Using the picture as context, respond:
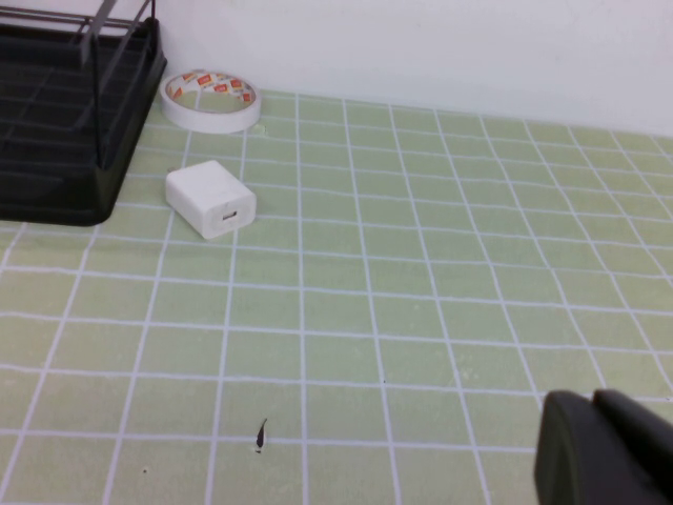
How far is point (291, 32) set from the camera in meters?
0.662

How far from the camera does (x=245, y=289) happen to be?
445 millimetres

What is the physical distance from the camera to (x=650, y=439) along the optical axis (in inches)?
3.77

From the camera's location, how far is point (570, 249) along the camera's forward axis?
1.786ft

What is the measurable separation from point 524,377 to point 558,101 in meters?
0.410

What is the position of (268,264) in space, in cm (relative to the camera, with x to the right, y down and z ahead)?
(-4.8, -0.1, 46.8)

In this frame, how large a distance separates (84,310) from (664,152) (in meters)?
0.630

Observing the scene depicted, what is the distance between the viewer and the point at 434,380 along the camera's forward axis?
409mm

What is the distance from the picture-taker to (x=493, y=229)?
0.549 metres

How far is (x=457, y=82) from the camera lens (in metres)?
0.700

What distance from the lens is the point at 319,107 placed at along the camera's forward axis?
668 millimetres

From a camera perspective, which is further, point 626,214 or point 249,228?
point 626,214

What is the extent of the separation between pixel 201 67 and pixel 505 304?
1.361 feet

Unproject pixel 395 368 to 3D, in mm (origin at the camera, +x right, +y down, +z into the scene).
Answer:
(40, 66, 412)

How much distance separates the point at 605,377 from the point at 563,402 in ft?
1.190

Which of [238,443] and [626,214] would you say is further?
[626,214]

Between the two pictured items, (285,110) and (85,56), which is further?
(285,110)

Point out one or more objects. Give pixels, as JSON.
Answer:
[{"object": "rack", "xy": [63, 126]}]
